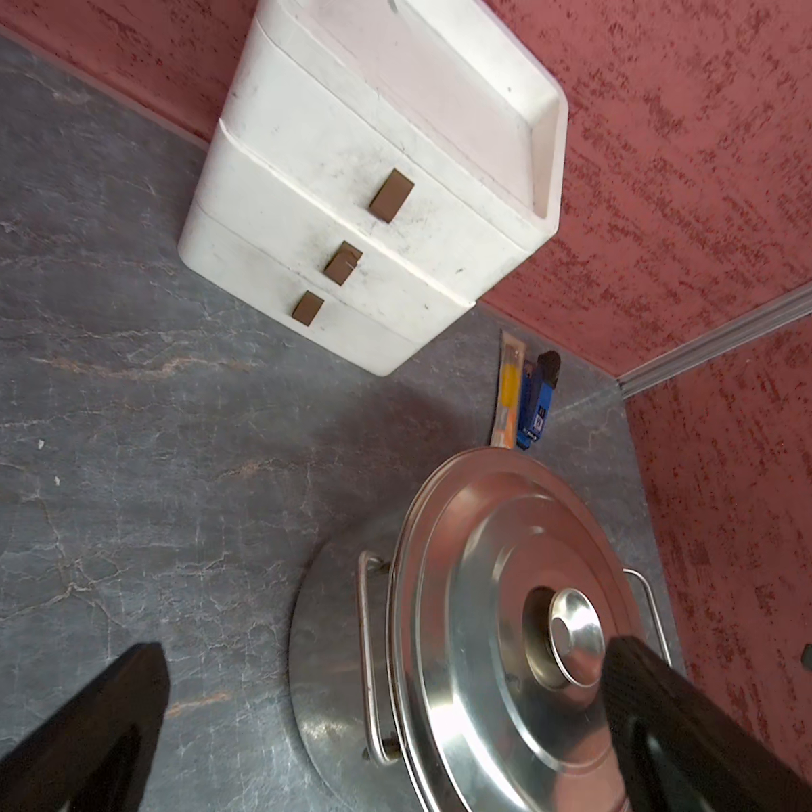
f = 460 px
Input: Is the separation between the handle at pixel (383, 748) and the tool tip below 10 centimeters?
Output: no
Input: Is the separation between the lid at pixel (509, 590) and the tool tip below 40 centimeters?
Output: yes
